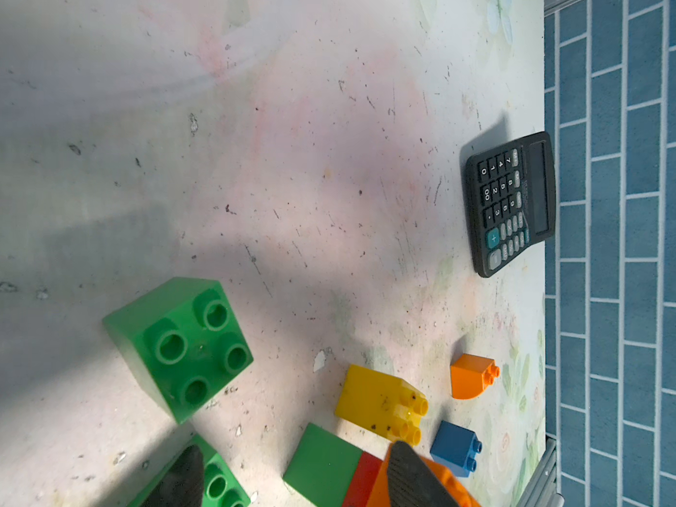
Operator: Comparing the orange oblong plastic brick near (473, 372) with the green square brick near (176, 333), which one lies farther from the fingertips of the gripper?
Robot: The orange oblong plastic brick.
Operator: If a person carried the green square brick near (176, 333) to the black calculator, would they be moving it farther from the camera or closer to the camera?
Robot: Farther.
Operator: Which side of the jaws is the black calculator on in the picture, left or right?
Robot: Right.
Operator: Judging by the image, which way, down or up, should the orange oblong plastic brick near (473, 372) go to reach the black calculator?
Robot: Up.
